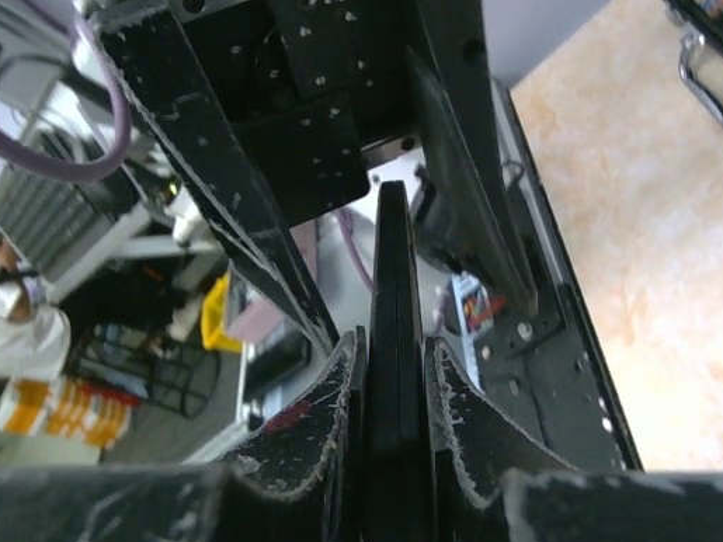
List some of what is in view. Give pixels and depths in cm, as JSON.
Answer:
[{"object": "remote control", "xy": [392, 257], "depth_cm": 16.4}]

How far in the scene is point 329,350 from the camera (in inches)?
7.07

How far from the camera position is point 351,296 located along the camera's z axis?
84.2 centimetres

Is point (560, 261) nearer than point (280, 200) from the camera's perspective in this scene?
No

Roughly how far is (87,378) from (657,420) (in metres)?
3.78

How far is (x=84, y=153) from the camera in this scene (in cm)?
74.2

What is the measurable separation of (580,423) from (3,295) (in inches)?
110.43

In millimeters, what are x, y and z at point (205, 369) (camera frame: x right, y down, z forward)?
(-807, 518, 3281)

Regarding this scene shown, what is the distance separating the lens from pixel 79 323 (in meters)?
2.92

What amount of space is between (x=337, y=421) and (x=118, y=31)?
119 millimetres

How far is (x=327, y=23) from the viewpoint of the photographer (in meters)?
0.18

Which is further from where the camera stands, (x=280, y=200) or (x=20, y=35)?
(x=20, y=35)

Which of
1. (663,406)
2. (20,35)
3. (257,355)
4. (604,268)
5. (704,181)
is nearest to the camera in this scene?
(663,406)

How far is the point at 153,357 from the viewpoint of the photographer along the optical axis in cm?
361.9

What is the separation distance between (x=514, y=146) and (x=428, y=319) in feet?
0.73

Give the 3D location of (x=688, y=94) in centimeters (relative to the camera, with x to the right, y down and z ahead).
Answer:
(29.7, -16.0, 52.2)

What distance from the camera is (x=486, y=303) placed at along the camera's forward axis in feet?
2.02

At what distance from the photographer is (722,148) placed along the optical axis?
0.47 metres
